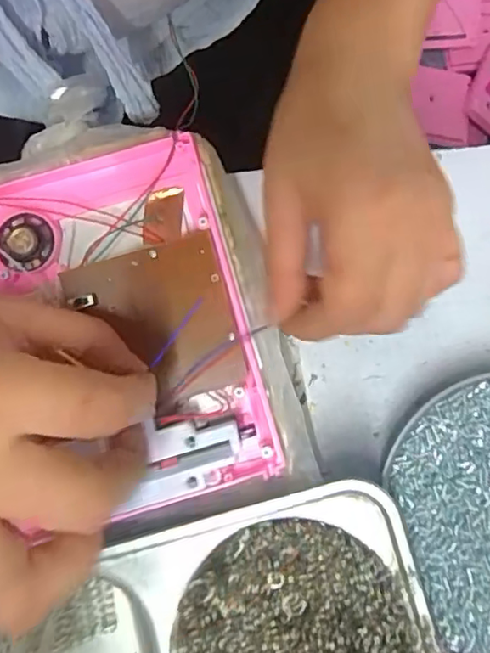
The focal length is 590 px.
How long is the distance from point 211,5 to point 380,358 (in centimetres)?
23.9

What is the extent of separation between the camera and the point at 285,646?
0.896ft

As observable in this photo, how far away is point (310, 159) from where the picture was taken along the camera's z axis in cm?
22.1

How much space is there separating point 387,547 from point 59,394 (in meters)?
0.159

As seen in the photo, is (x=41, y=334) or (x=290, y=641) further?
(x=290, y=641)

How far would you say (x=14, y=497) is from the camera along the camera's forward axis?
18.9cm

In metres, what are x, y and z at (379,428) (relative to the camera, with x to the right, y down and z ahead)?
(0.069, 0.049, 0.319)

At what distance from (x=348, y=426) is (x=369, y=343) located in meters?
0.044

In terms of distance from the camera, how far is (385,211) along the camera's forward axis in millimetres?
211

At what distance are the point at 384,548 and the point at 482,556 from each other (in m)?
0.057

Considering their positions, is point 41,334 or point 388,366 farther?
point 388,366

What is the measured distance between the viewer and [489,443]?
30.0cm

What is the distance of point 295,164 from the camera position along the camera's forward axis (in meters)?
0.228

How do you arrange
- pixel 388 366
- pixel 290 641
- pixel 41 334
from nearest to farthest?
pixel 41 334, pixel 290 641, pixel 388 366

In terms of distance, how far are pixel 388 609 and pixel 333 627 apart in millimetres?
24

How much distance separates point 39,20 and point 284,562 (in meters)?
0.267

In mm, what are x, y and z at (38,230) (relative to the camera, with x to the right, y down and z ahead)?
(-100, -48, 279)

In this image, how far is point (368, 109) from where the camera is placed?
21.8 centimetres

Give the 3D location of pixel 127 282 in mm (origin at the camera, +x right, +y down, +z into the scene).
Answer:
(-56, -23, 279)

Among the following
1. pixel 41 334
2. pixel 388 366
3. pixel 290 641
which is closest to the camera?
pixel 41 334

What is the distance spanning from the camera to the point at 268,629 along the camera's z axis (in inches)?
10.82

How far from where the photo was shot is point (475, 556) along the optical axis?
0.972ft
